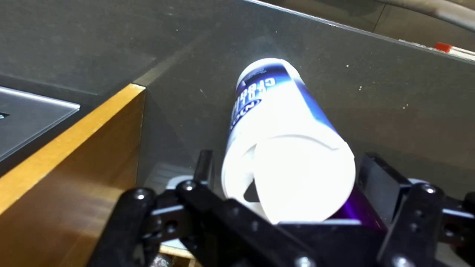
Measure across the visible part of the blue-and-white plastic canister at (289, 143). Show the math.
Physical span ~ 7.2 cm
Opposite edges: (229, 133), (352, 154)
Span in the image = sqrt((352 - 229)**2 + (154 - 133)**2) = 125 px
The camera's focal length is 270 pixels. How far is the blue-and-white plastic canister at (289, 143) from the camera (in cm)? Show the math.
Distance = focal length * physical span / span in the image = 270 * 7.2 / 125 = 15.6 cm
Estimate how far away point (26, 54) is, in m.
0.326
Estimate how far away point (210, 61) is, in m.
0.311
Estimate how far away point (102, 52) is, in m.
0.316
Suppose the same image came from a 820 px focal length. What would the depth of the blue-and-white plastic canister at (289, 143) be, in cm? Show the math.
Distance = focal length * physical span / span in the image = 820 * 7.2 / 125 = 47.2 cm
